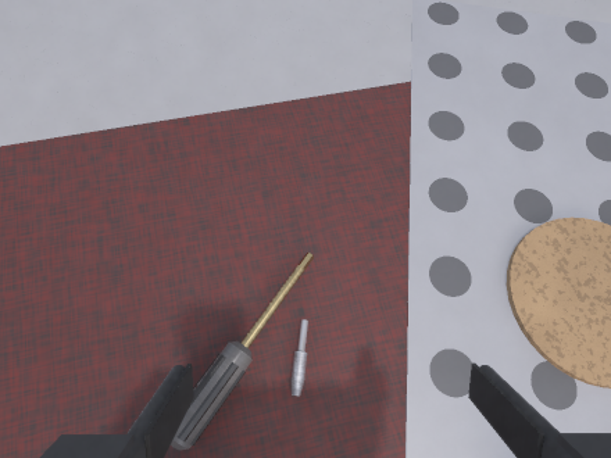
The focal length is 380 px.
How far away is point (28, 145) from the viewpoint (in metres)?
0.25

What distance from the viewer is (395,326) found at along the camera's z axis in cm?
21.4

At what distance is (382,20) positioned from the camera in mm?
1252

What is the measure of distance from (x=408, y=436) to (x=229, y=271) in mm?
132

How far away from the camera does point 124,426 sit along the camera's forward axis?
0.18 m

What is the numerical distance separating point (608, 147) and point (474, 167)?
103mm

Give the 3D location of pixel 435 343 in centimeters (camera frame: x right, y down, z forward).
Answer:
(7.3, 6.5, 21.1)

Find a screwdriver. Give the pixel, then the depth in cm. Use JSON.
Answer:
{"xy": [228, 371], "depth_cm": 18.2}

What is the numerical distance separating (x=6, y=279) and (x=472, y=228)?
0.908 feet

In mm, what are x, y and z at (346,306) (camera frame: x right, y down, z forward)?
(24, 45, 218)

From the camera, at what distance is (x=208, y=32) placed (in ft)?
3.87

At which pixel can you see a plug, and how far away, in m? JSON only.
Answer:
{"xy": [299, 361], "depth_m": 0.195}

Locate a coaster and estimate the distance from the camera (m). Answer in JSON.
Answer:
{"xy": [596, 303], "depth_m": 0.224}

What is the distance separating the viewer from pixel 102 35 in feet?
3.77

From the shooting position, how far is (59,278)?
0.701ft

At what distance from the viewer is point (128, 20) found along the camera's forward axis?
1181 millimetres

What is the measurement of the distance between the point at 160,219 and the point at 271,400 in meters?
0.12
